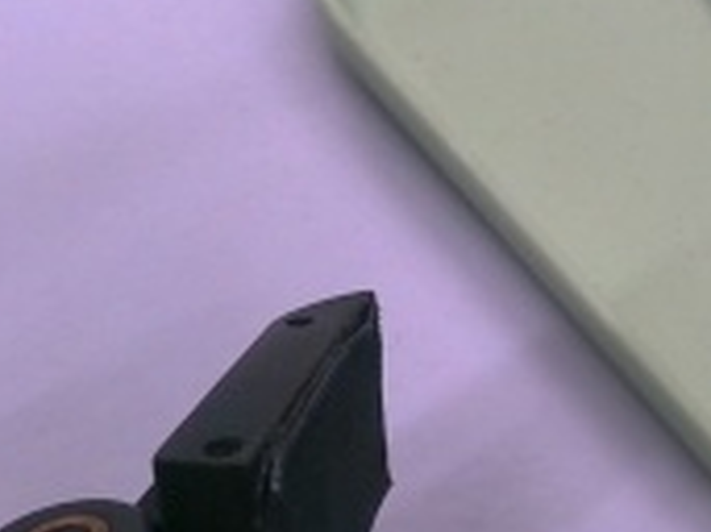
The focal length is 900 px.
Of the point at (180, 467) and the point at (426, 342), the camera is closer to the point at (180, 467).
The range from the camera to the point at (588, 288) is fifteen centimetres.
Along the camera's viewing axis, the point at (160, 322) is fifteen centimetres out.
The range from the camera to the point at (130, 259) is sixteen centimetres.
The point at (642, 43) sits eighteen centimetres from the camera.
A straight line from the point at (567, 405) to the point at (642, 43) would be eight centimetres long.
